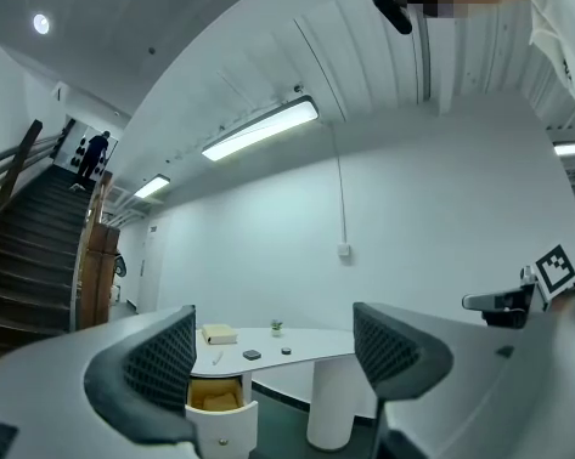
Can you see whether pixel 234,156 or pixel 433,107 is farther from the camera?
Pixel 234,156

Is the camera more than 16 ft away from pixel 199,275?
No

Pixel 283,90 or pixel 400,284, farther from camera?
Pixel 283,90

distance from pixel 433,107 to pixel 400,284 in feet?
5.2 ft

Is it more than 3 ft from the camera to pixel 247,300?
Yes

